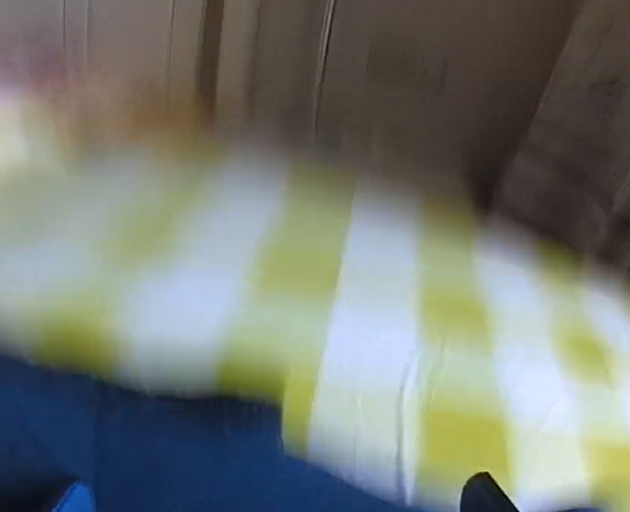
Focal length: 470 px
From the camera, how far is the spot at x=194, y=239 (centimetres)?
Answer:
The spot at x=194, y=239 is at a depth of 33.2 cm.
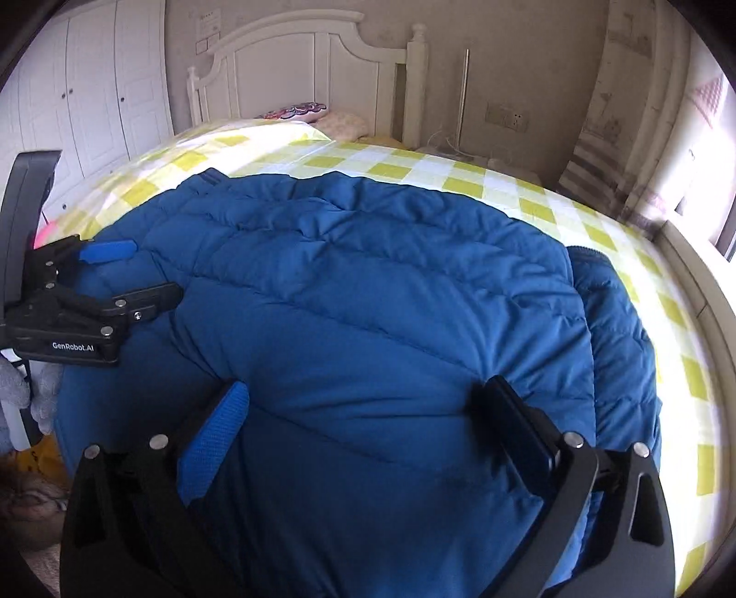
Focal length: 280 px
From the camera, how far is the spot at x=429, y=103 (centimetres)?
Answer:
The spot at x=429, y=103 is at a depth of 95.3 cm.
